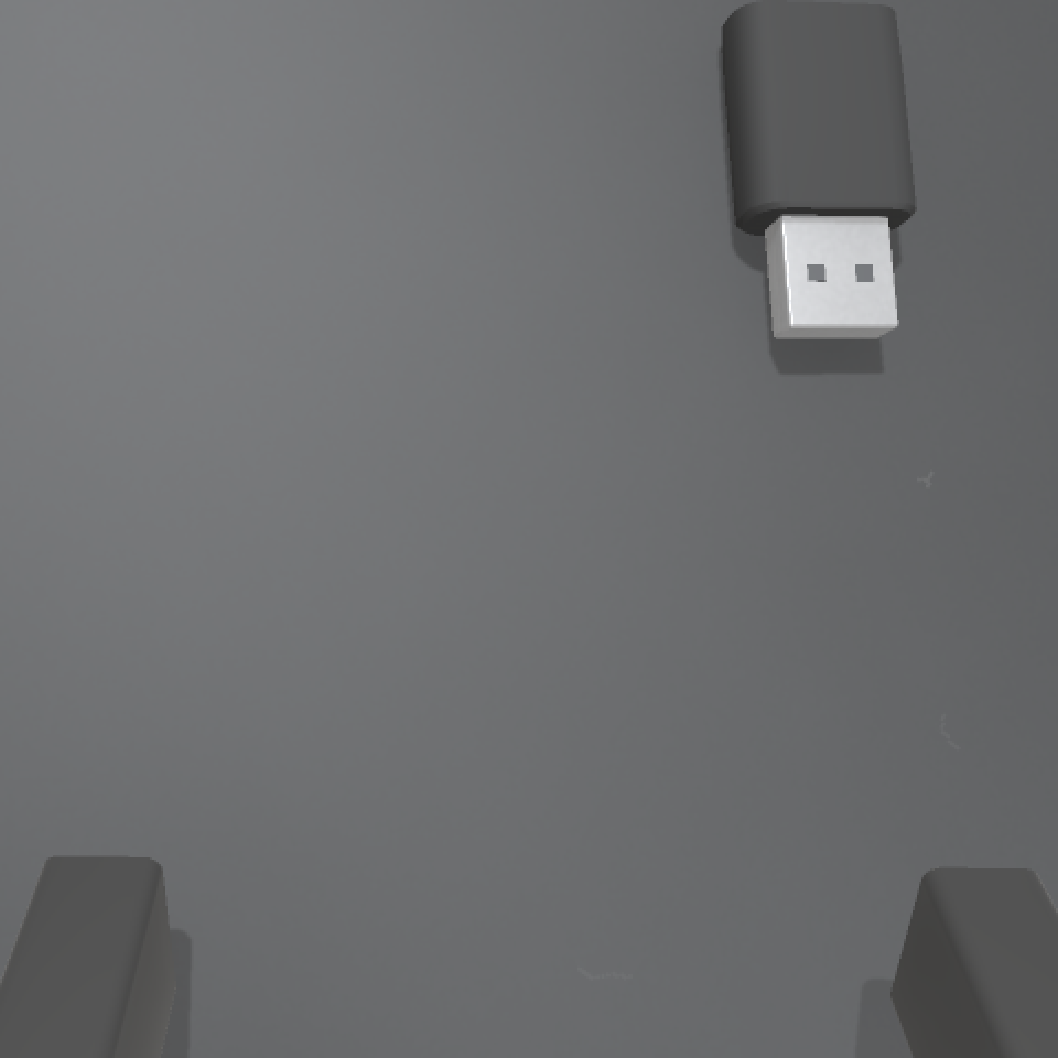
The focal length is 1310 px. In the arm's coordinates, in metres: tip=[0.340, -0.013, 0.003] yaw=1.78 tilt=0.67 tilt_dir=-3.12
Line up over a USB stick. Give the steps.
USB stick: pixel (821, 157)
Where the gripper would land if it went straight down: (505, 906)
Error right in the image ≈ 0.030 m
Error up in the image ≈ 0.075 m
Image right, in the arm's axes = (cos(yaw), sin(yaw)) = (cos(1.78), sin(1.78)) = (-0.208, 0.978)
Image up, in the arm's axes = (-sin(yaw), cos(yaw)) = (-0.978, -0.208)
Move = error right × image right + error up × image up = 0.030 × (-0.208, 0.978) + 0.075 × (-0.978, -0.208) = (-0.080, 0.014) m
New position = tip + move = (0.340, -0.013) + (-0.080, 0.014) = (0.260, 0.001) m
Distance to move = √((-0.080)² + 0.014²) = 0.081 m
Lined up before the move (within 0.02 m)? 0.081 ≥ 0.02, so no
